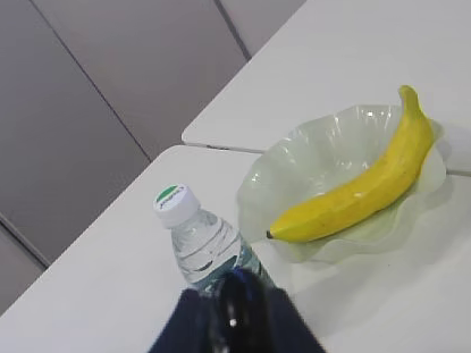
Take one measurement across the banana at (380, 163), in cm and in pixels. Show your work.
Actual span ≈ 16.4 cm
Opposite edges: (308, 241), (425, 116)
Apparent span = √((425 − 308)² + (241 − 116)²) = 171 px
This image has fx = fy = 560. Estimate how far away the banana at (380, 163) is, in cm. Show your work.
Distance = focal length × actual span / apparent span = 560 × 16.4 / 171 = 53.7 cm
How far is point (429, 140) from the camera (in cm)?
53.4
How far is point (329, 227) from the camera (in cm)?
55.1
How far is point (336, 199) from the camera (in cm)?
55.4
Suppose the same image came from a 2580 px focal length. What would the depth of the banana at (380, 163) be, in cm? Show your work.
Distance = focal length × actual span / apparent span = 2580 × 16.4 / 171 = 247.4 cm
